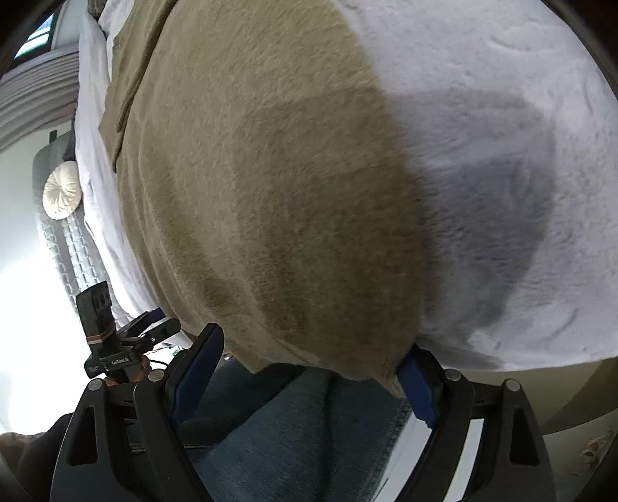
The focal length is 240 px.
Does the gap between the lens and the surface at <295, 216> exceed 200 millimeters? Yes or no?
no

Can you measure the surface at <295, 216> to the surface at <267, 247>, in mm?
I'd say 23 millimeters.

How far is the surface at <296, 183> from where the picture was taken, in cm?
I'd say 8.9 centimeters.

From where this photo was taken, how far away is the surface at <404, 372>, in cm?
Depth: 9.2 centimeters.

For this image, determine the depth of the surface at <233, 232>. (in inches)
The camera is 4.7 inches from the surface at <233, 232>.

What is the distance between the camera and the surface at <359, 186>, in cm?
7.7 centimeters, roughly.

